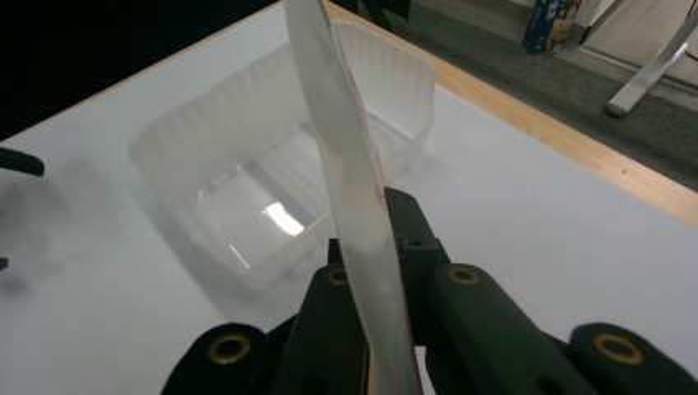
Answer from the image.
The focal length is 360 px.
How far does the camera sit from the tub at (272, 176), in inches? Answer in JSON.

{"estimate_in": 14.1}

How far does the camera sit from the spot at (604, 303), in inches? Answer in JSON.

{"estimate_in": 10.7}

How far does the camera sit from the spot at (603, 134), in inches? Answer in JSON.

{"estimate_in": 46.2}

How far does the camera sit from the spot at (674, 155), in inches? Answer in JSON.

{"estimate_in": 43.7}

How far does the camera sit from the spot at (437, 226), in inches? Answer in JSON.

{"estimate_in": 12.5}

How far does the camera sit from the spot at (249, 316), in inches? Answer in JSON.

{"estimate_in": 11.3}

